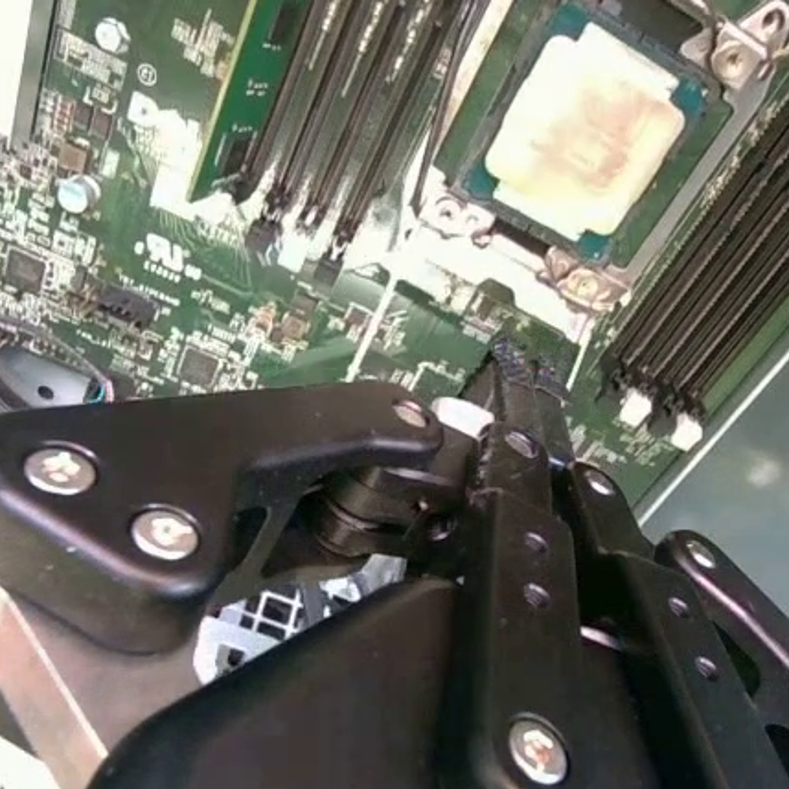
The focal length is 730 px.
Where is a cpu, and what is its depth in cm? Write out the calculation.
Pixel: (585, 137)
Opposite edges: (517, 94), (653, 177)
Size in pixels = sqrt((653 - 517)^2 + (177 - 94)^2) = 159 px
True size: about 4.3 cm
Depth = focal length * true size / size in pixels = 730 * 4.3 / 159 = 19.7 cm
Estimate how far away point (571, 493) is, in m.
0.128
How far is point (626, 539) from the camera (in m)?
0.116
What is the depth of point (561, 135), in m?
0.193
